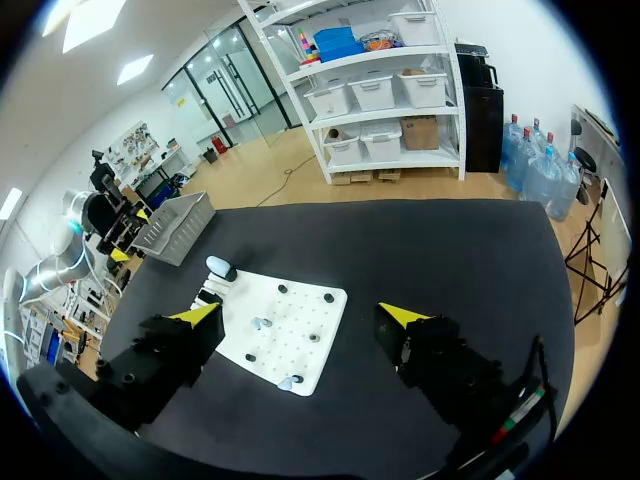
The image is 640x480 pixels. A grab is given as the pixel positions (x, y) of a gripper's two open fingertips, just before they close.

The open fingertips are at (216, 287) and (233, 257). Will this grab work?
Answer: Yes

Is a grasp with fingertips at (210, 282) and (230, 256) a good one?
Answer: Yes

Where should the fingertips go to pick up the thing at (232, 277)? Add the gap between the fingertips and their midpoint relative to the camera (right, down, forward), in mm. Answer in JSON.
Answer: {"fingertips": [[218, 282], [229, 261]], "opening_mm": 49, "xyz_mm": [-158, 72, 375]}

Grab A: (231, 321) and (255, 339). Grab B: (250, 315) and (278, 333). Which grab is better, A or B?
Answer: B

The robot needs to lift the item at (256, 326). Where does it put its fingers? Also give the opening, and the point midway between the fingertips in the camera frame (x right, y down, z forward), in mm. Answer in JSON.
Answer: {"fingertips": [[262, 313], [264, 334]], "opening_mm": 37, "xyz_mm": [-66, 136, 294]}

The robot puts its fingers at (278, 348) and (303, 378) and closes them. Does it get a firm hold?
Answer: No

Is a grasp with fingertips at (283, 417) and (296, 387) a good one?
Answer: No

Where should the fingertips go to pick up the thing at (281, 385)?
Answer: [[284, 372], [301, 392]]

